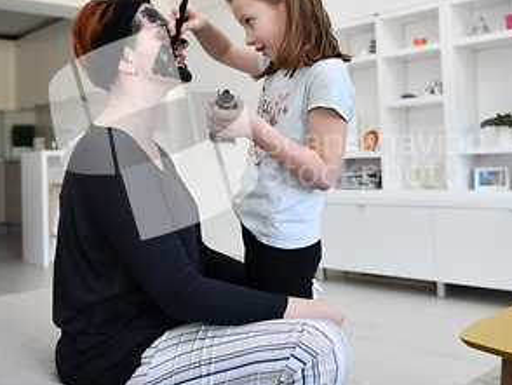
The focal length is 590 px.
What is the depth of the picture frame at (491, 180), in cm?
362.1
